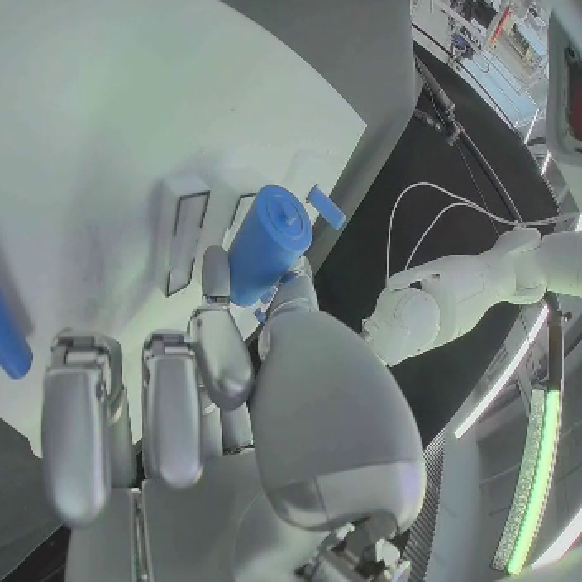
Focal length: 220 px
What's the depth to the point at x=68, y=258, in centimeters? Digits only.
5.8
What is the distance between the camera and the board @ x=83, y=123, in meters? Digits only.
0.042
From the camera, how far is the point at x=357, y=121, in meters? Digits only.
0.232
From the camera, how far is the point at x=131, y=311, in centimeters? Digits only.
11.0
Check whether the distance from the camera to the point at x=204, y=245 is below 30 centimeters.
yes
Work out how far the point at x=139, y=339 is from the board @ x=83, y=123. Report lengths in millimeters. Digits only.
124
